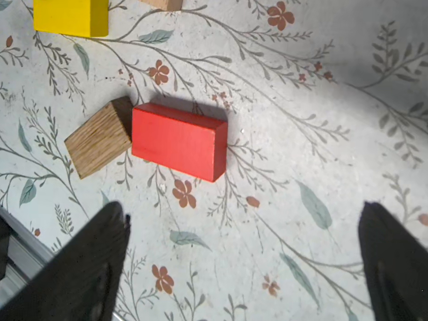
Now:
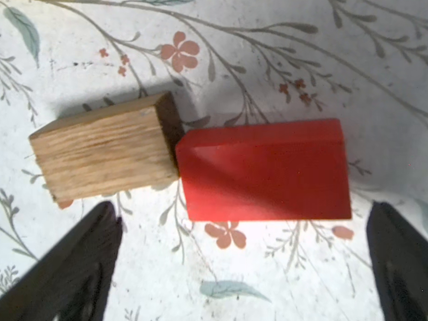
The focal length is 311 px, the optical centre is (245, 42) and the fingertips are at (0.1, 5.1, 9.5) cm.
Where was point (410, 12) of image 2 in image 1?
[282, 50]
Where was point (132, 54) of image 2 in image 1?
[134, 73]
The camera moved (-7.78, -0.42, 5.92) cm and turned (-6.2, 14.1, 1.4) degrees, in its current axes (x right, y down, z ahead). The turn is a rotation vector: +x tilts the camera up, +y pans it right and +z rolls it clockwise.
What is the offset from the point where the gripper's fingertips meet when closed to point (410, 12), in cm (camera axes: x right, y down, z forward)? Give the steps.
In image 1: (282, 50)
Lens distortion: small
Corrected for the turn = (282, 50) rotated by (6.2, -14.1, -1.4) degrees = (205, 16)
Shift in x = 205 - 410 = -205 px
Pixels from centre = 205 - 245 = -40 px
Depth = (focal length * move right - pixels from centre * move ahead) / shift = (311 * (-7.78) - (-40) * 5.92) / (-205) = (-2419.58 - (-236.8)) / (-205) = -2182.78 / (-205) = 10.6 cm
Right of the camera = (x - centre x) * depth / focal length = (410 - 245) * 10.6 / 311 = 5.6 cm
Down from the camera = (y - centre y) * depth / focal length = (12 - 42) * 10.6 / 311 = -1.0 cm
Offset = (right, down, depth) - fingertips = (5.6, -1.0, 10.6) - (0.1, 5.1, 9.5) = (5.5, -6.1, 1.1) cm
Between the fingers? no
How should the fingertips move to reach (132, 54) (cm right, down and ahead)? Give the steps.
In image 1: (134, 73)
Lens distortion: small
Corrected for the turn = (134, 73) rotated by (6.2, -14.1, -1.4) degrees = (39, 45)
Shift in x = 39 - 132 = -93 px
Pixels from centre = 39 - 245 = -206 px
Depth = (focal length * move right - pixels from centre * move ahead) / shift = (311 * (-7.78) - (-206) * 5.92) / (-93) = (-2419.58 - (-1219.52)) / (-93) = -1200.06 / (-93) = 12.9 cm
Right of the camera = (x - centre x) * depth / focal length = (132 - 245) * 12.9 / 311 = -4.7 cm
Down from the camera = (y - centre y) * depth / focal length = (54 - 42) * 12.9 / 311 = 0.5 cm
Offset = (right, down, depth) - fingertips = (-4.7, 0.5, 12.9) - (0.1, 5.1, 9.5) = (-4.8, -4.6, 3.4) cm
Between the fingers? no
